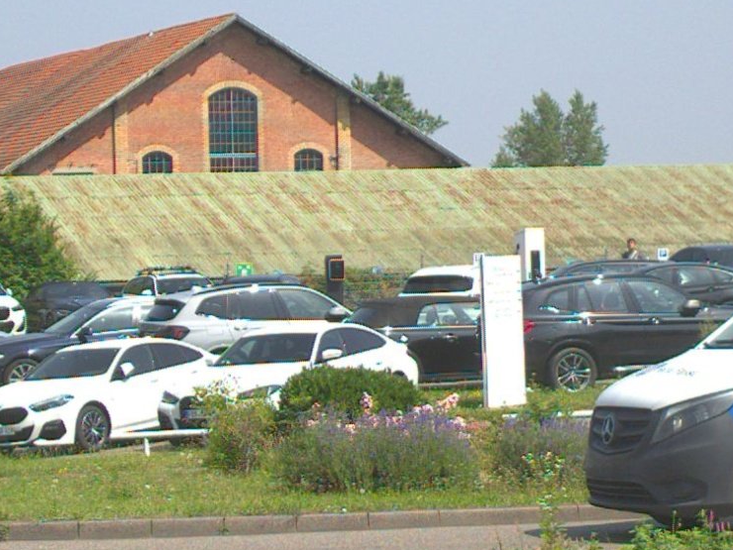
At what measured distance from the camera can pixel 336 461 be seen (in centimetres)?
2605

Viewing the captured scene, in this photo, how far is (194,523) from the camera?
23.6 meters

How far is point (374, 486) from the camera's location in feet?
84.1

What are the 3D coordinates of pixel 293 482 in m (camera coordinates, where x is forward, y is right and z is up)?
(27.19, -0.58, -1.65)

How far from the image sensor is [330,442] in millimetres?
26297

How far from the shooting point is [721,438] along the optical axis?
69.7 ft

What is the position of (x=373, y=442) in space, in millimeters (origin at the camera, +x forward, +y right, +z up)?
(25904, 60, -1268)

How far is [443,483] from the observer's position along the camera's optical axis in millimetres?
25522

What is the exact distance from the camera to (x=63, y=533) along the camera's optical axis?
23703 millimetres

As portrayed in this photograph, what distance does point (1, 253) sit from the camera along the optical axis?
7954 centimetres

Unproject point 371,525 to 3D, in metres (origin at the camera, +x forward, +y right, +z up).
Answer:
(23.80, 0.04, -1.75)

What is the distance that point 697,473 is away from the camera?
21318mm
